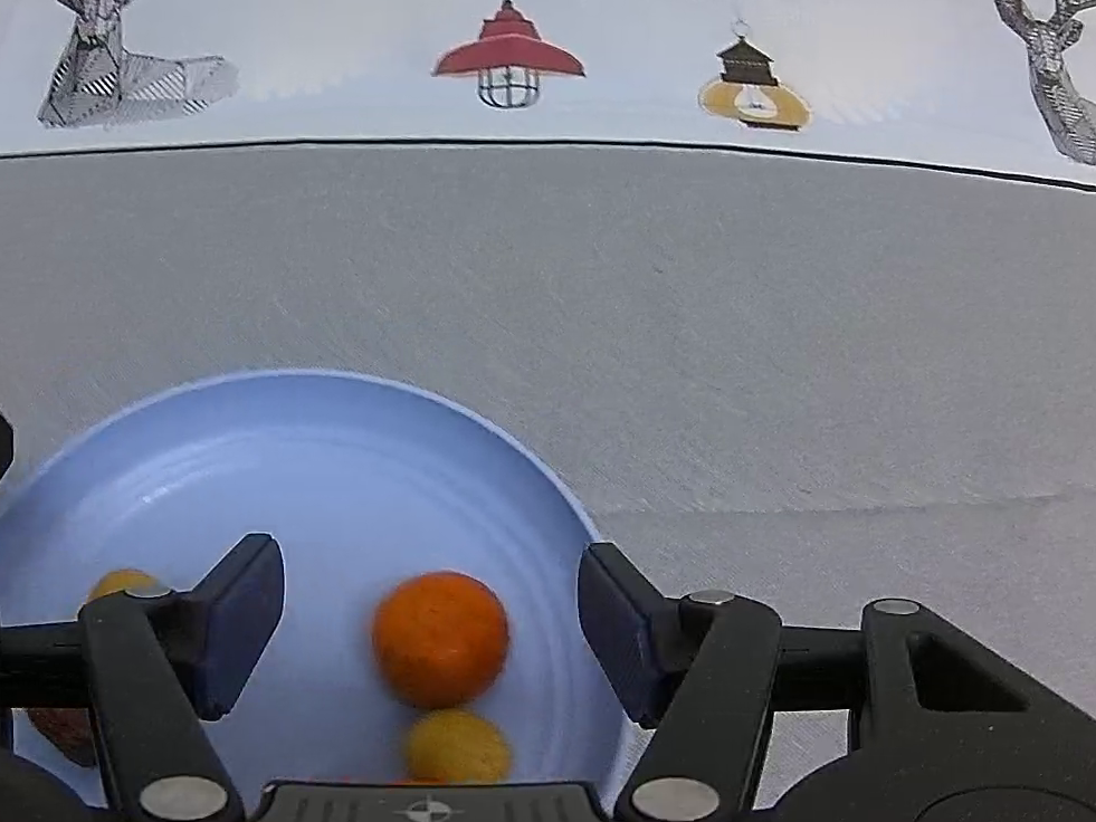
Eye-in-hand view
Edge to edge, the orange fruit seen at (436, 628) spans 37 millimetres.
